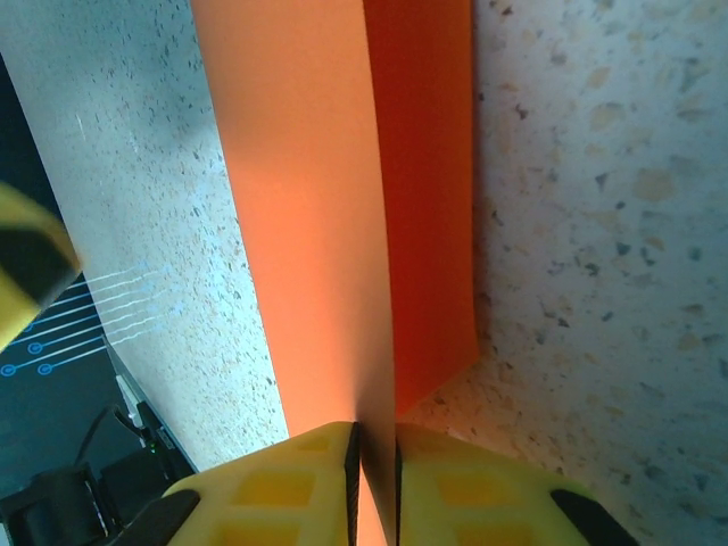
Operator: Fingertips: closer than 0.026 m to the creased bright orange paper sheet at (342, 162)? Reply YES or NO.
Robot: NO.
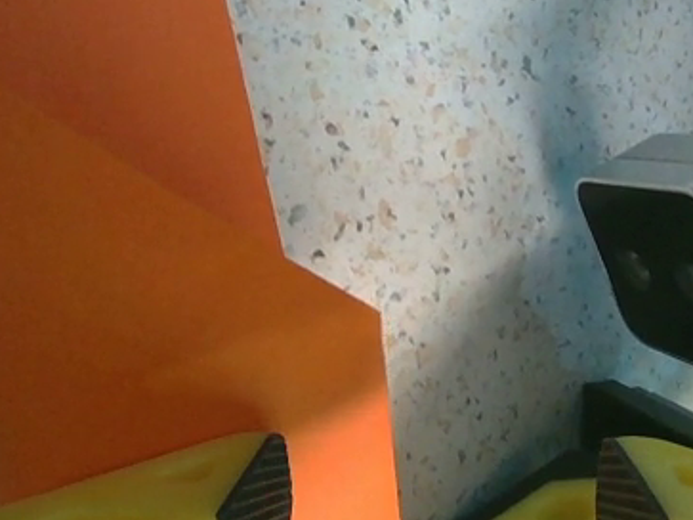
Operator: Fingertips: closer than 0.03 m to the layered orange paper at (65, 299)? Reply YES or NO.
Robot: NO.
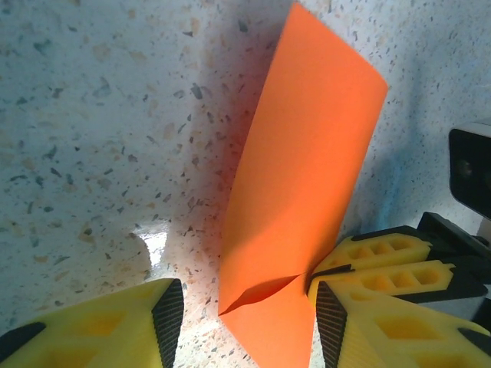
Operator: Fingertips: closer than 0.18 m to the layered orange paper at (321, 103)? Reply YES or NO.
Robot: YES.
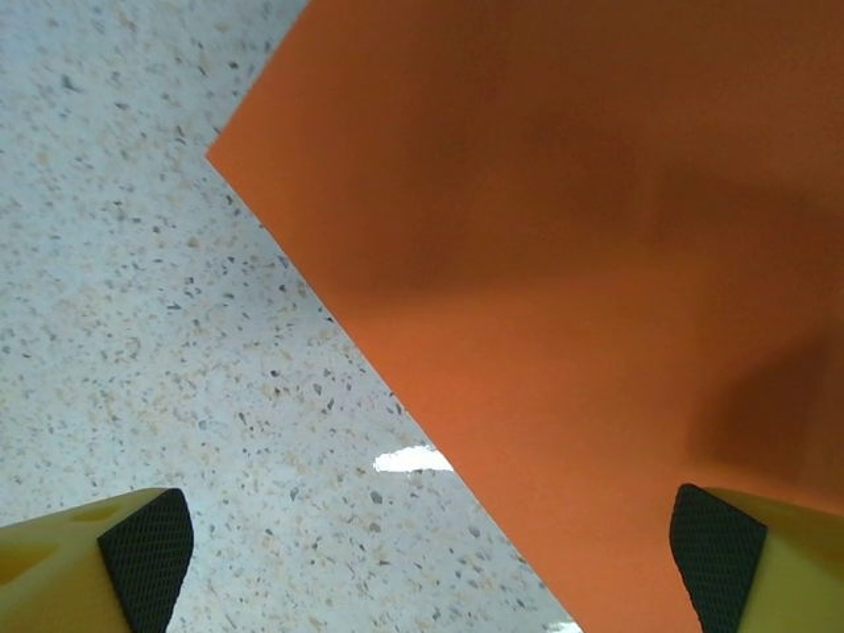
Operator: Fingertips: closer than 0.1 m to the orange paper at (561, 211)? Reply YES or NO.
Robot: YES.
